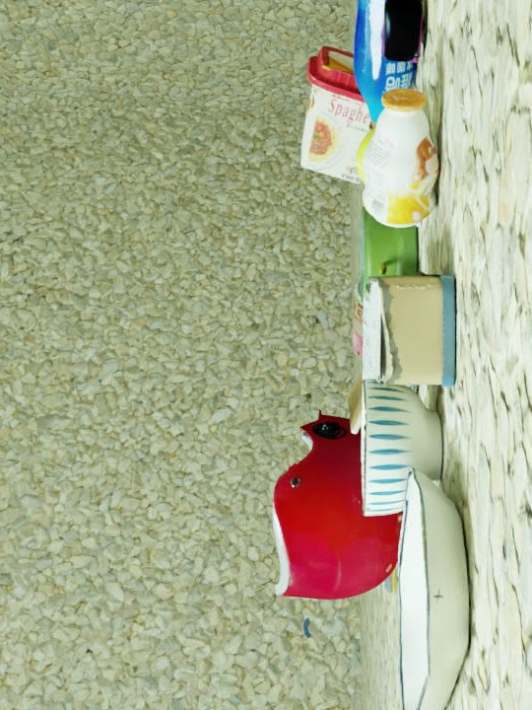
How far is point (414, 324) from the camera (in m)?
0.70
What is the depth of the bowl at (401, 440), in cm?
77.0
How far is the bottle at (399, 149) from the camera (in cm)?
74.2
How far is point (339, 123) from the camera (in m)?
1.00
